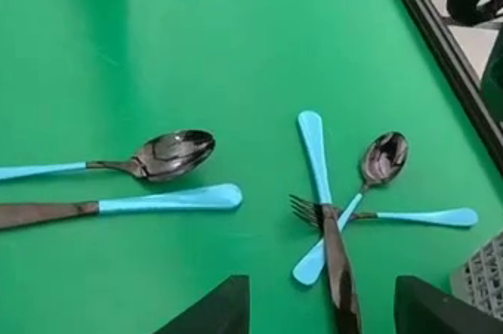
Tell me which way, left or right, the TCP should go for the small spoon located at (380, 178). Return JSON.
=> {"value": "right"}
Tell the distance of the fingers tips to the fork located at (429, 217). [millimeters] Return JSON.
=> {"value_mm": 313}
Robot self-check: advance 100 mm in gripper direction; still short of the small spoon located at (380, 178)? Return JSON.
=> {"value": true}
